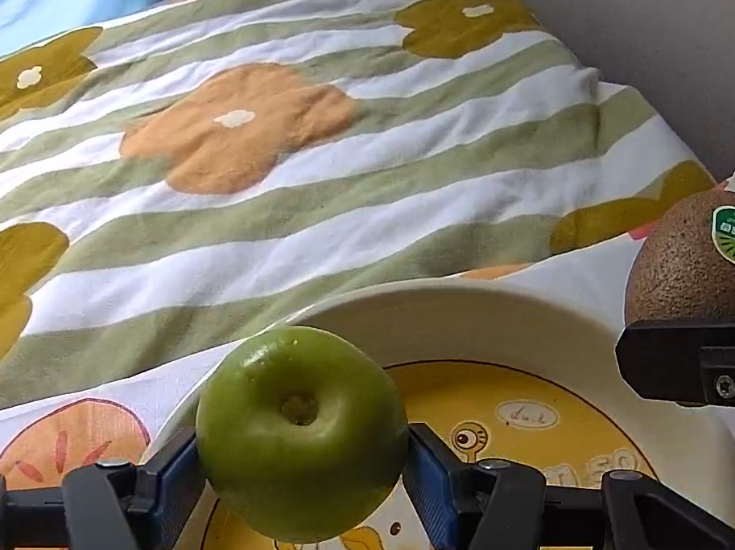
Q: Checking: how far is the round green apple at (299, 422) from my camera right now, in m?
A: about 0.129 m
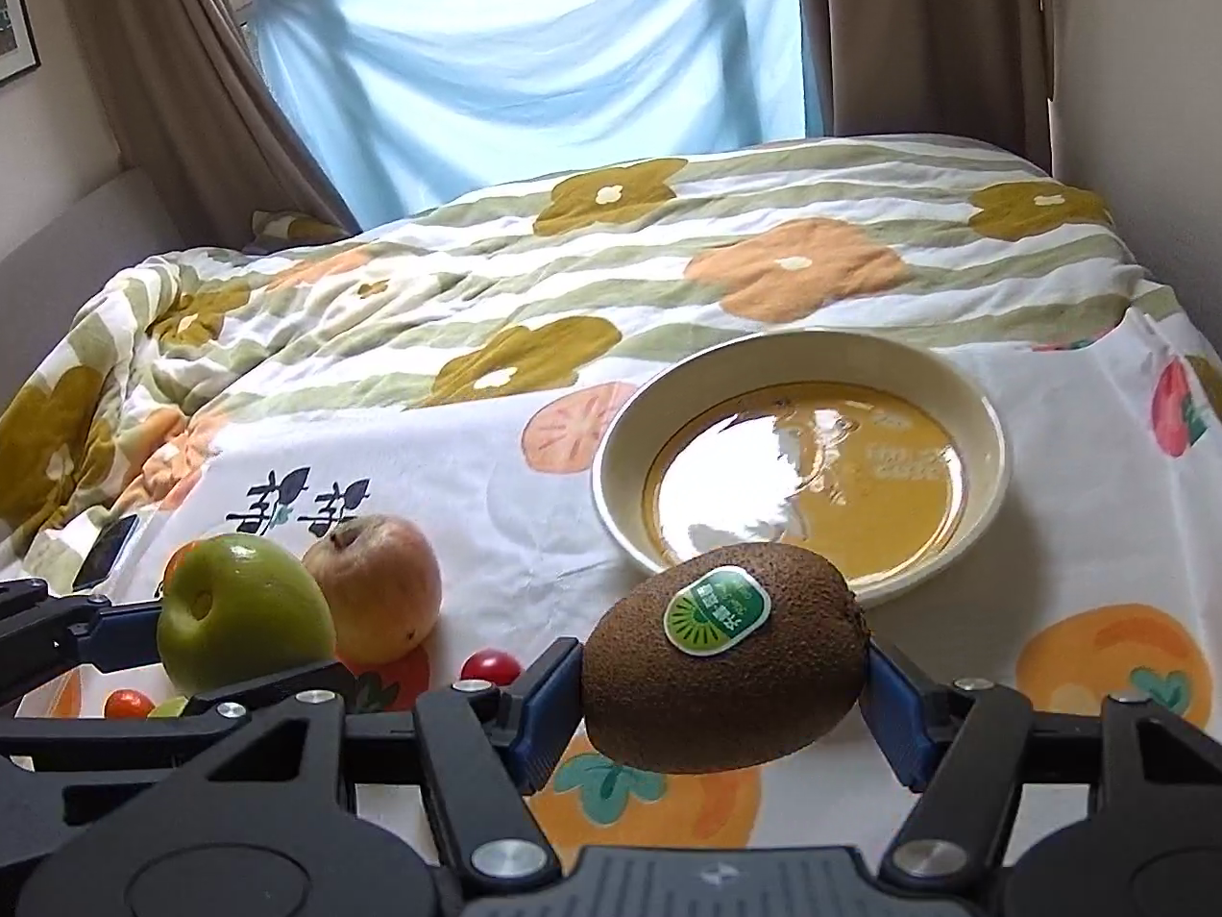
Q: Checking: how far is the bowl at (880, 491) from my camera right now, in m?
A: about 0.344 m
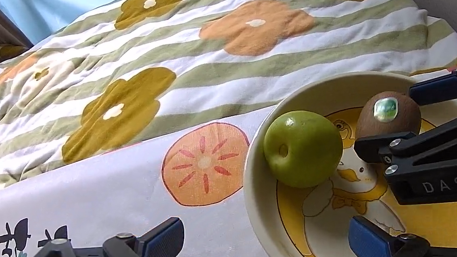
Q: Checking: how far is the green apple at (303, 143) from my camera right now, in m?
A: about 0.192 m
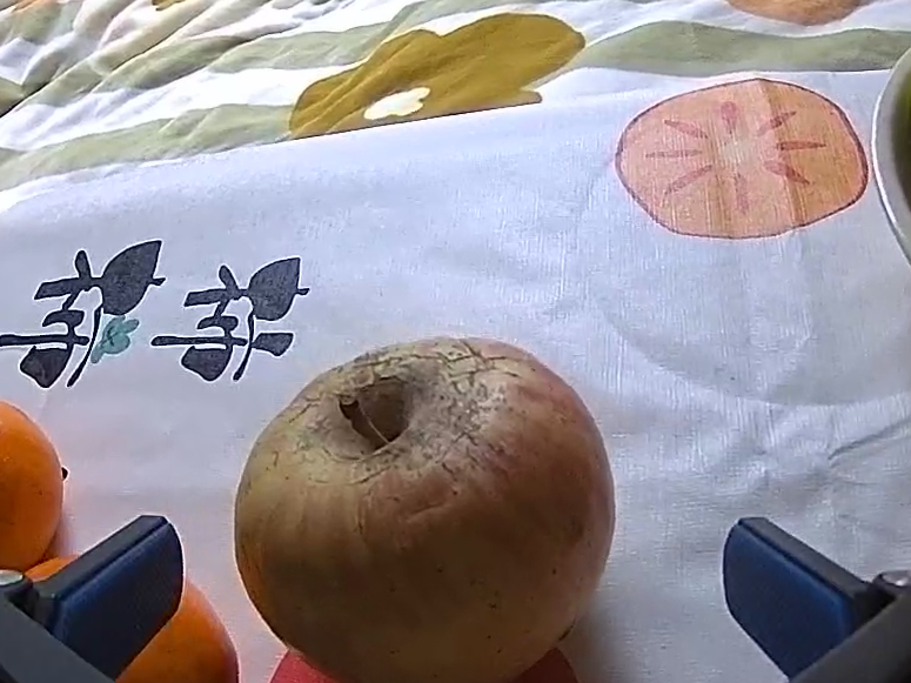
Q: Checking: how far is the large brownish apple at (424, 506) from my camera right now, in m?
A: about 0.143 m
